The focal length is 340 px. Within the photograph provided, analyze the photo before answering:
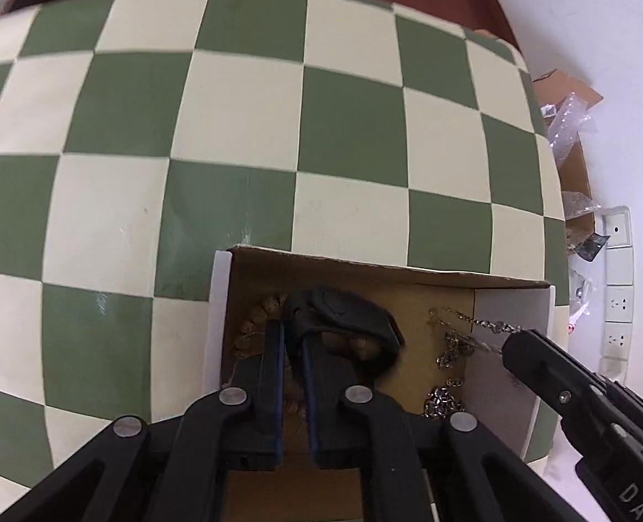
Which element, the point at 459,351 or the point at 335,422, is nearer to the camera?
the point at 335,422

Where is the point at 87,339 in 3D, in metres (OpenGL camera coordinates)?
(-0.130, -0.047, -0.154)

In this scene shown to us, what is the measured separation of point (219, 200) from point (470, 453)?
16.8 centimetres

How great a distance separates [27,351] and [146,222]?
0.114m

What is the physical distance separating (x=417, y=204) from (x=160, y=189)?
159 millimetres

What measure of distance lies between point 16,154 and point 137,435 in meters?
0.203

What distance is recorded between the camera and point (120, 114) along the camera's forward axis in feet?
0.538

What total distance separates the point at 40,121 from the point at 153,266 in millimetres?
128

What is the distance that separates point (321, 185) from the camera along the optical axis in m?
0.197

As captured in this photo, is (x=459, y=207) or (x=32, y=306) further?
(x=459, y=207)

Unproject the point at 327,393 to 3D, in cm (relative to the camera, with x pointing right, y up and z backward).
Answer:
(0.2, -3.4, -8.2)

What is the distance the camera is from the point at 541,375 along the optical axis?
109mm

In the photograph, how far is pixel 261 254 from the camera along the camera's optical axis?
129 millimetres

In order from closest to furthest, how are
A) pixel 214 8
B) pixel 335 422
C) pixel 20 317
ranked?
pixel 335 422 → pixel 20 317 → pixel 214 8

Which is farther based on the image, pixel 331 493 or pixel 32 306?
pixel 331 493

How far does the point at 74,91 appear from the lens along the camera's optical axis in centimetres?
15.4

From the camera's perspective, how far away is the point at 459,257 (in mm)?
222

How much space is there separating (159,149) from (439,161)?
0.184 meters

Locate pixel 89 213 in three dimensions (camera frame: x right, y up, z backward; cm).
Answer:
(-13.1, 2.5, -15.8)

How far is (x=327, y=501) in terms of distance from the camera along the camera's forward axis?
0.620ft

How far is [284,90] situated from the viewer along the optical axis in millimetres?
193

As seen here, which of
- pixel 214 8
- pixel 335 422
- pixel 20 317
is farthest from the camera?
pixel 214 8

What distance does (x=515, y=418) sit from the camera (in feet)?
0.539
